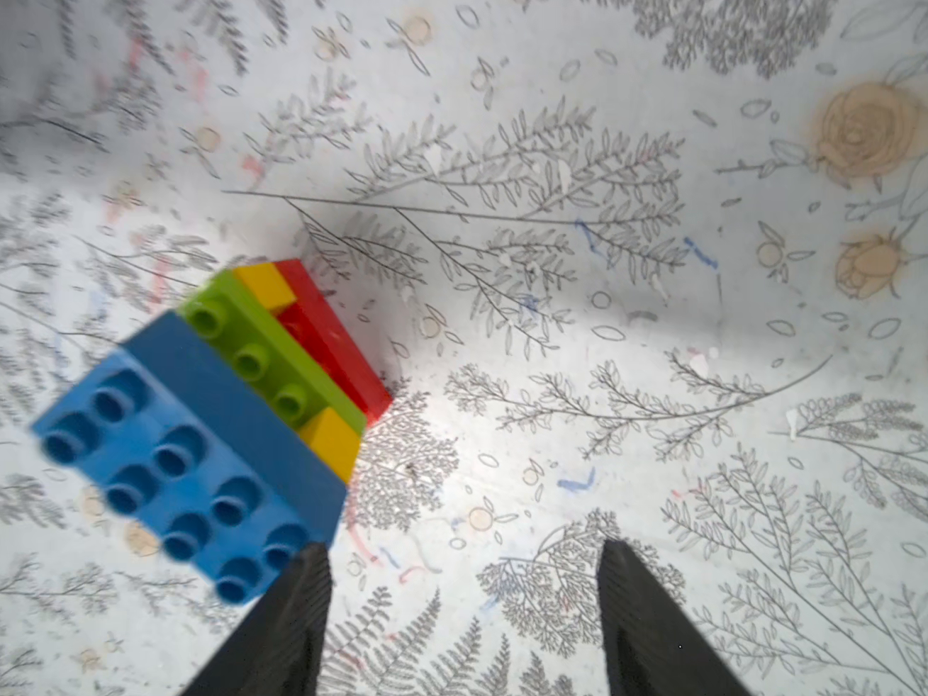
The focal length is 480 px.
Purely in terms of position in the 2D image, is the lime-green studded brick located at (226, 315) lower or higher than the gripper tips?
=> higher
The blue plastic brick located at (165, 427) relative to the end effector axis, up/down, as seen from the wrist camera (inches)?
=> 0.7 inches up
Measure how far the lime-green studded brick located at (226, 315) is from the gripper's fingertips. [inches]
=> about 3.5 inches
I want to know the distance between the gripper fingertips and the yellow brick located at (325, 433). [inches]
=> about 2.3 inches
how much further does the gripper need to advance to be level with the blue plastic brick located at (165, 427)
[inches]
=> about 0.6 inches
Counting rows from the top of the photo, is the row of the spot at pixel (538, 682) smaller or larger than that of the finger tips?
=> larger
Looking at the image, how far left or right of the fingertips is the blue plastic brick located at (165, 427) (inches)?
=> 2.5 inches left
